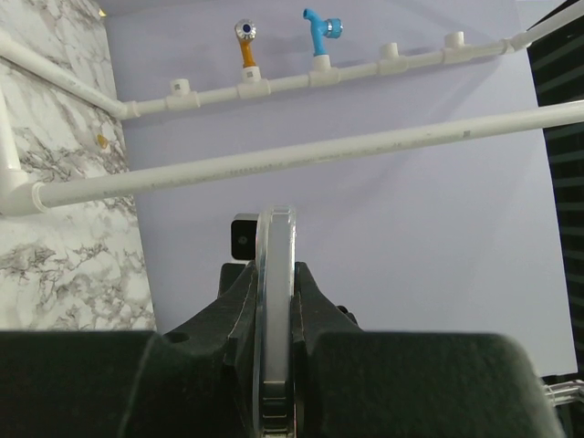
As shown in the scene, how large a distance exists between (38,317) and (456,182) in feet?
2.629

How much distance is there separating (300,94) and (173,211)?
0.387 metres

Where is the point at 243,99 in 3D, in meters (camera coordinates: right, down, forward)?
(-0.117, -0.277, 0.802)

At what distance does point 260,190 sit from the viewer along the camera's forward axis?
2.646 ft

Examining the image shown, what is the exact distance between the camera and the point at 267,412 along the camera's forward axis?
3.33 inches

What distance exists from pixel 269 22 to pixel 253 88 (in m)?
0.196

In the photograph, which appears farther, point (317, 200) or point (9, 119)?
point (317, 200)

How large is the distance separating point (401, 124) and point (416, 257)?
0.303m

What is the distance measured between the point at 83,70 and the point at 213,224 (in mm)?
378

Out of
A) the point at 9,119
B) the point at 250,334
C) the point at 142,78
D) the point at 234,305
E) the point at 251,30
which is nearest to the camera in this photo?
the point at 250,334

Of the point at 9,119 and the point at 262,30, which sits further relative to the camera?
the point at 262,30

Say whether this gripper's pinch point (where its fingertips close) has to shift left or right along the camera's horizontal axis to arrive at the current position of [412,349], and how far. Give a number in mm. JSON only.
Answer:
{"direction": "right", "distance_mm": 17}

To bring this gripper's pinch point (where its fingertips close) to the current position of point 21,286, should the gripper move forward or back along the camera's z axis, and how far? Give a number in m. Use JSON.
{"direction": "forward", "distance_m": 0.250}

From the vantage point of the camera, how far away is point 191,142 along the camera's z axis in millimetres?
802

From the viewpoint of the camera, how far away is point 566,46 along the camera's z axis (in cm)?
211.9

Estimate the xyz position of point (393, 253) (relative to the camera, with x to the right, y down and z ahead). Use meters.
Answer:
(0.224, 0.068, 0.811)

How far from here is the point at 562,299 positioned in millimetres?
816

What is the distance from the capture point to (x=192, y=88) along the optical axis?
31.42 inches

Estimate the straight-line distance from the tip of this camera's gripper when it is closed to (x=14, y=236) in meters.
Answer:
0.401

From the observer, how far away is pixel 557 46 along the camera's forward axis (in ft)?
7.128

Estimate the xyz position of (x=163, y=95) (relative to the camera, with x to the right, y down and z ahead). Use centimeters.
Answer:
(-29.3, -28.6, 79.4)

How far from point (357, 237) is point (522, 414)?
789 mm

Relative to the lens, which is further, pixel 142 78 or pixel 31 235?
pixel 142 78

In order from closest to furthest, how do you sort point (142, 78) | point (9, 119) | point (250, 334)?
point (250, 334)
point (9, 119)
point (142, 78)

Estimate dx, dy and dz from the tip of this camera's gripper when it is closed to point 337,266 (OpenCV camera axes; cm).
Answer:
(10.2, 7.9, 66.2)

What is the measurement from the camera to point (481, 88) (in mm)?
805

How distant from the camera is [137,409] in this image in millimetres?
30
